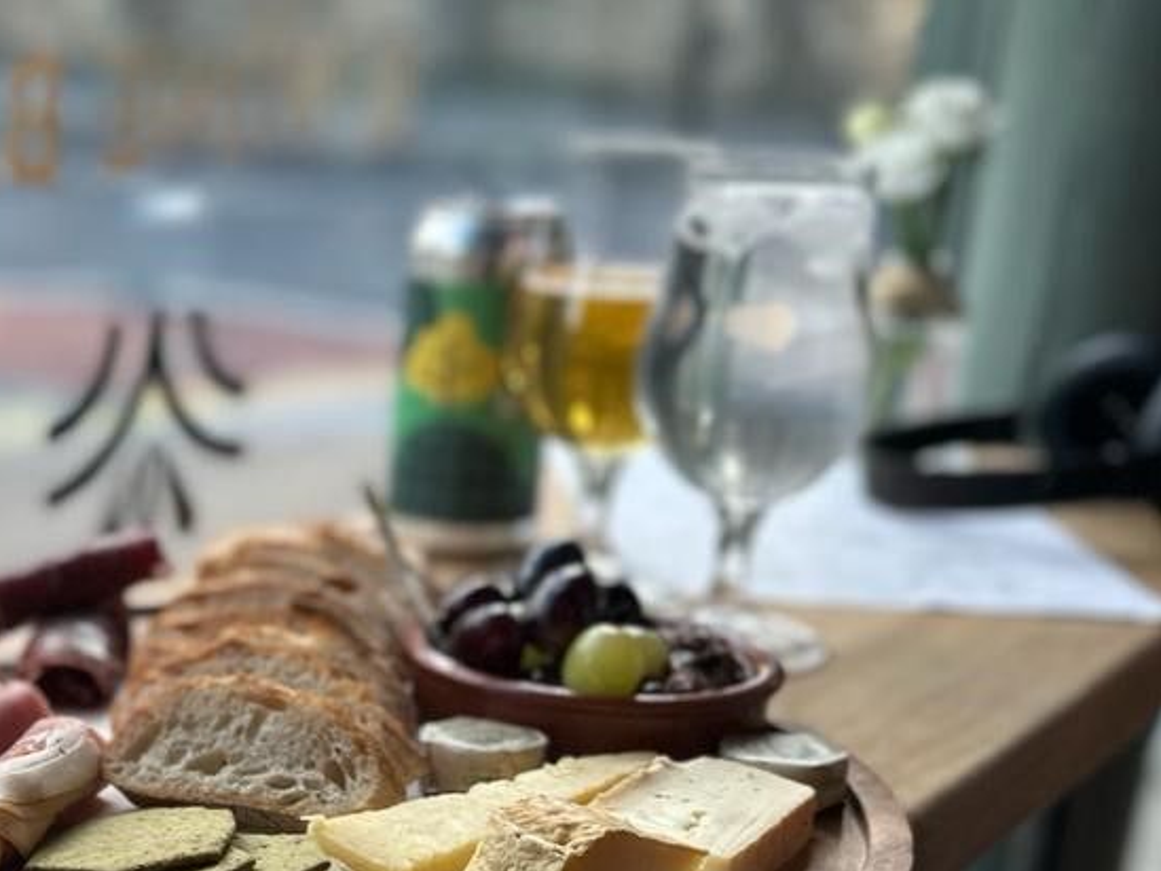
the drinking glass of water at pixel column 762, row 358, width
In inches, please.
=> 3.1 in
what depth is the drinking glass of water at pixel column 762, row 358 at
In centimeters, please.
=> 110.2 cm
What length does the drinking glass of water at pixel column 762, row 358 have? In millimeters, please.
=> 171 mm
